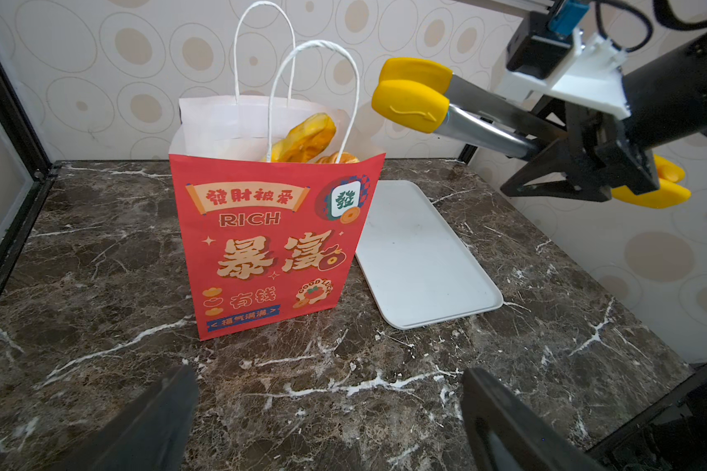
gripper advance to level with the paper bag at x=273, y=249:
0.220 m
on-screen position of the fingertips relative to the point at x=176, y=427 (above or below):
above
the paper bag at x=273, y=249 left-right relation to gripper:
left
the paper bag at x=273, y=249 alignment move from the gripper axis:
0.065 m left and 0.090 m down
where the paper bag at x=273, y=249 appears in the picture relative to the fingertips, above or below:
above
